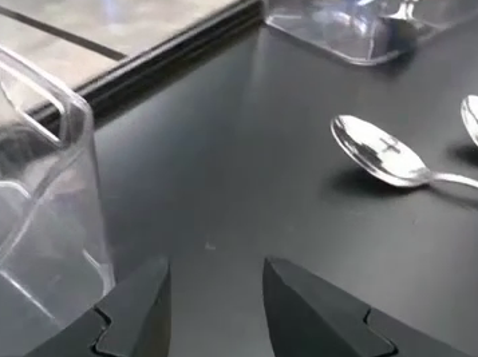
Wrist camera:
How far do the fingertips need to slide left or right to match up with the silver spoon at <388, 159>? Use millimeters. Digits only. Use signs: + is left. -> -118
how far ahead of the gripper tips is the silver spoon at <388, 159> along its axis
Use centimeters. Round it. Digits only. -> 16
